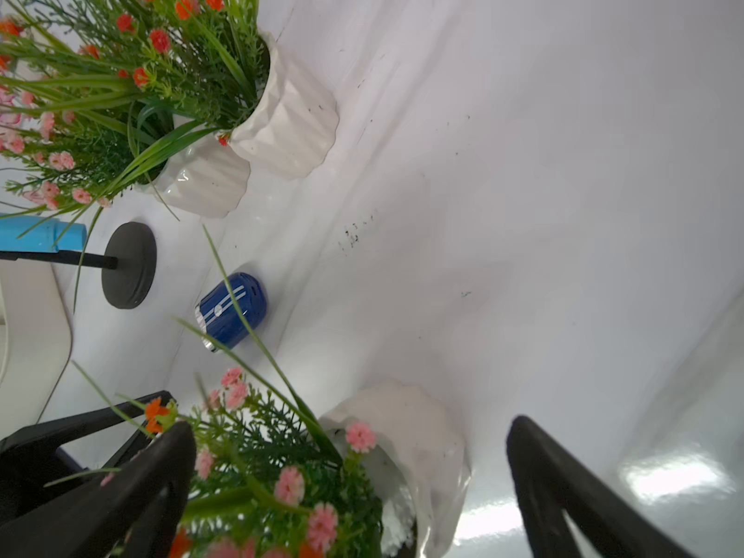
- gripper-frame in-plane fingertip move to the red-flowered gypsophila pot at (x=283, y=138) (millimetres; count right and up as positive): (-52, 63)
- TCP approach offset of the red-flowered gypsophila pot at (x=283, y=138) (millimetres): 201
